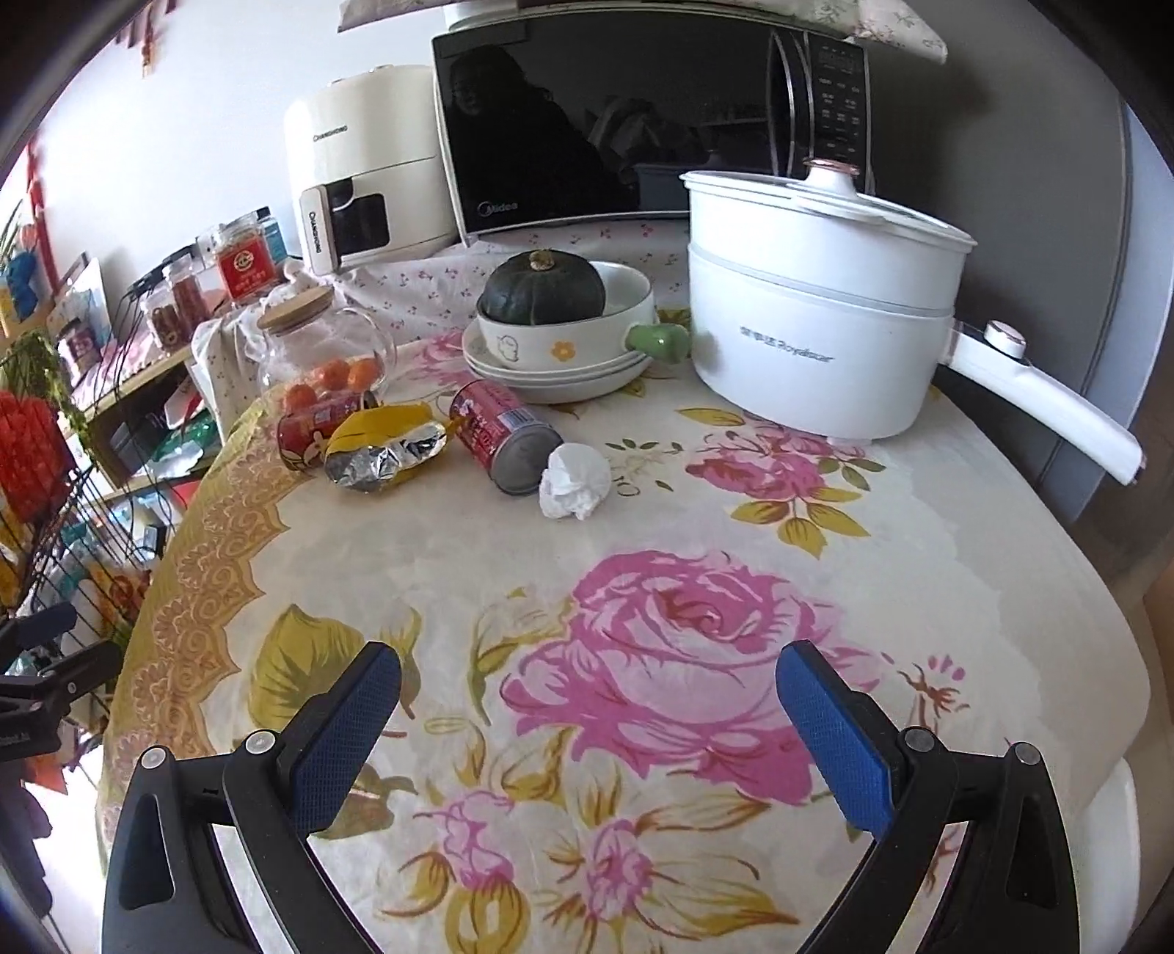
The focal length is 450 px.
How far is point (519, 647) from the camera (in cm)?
21.5
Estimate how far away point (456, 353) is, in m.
0.452
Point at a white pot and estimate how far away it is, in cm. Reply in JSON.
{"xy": [815, 315], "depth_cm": 23.2}
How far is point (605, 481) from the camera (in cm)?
26.6
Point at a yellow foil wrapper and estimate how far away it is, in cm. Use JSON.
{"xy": [386, 452], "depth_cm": 28.7}
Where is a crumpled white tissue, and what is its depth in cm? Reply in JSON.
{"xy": [574, 481], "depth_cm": 24.2}
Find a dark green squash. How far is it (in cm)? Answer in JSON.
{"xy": [543, 290], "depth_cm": 30.8}
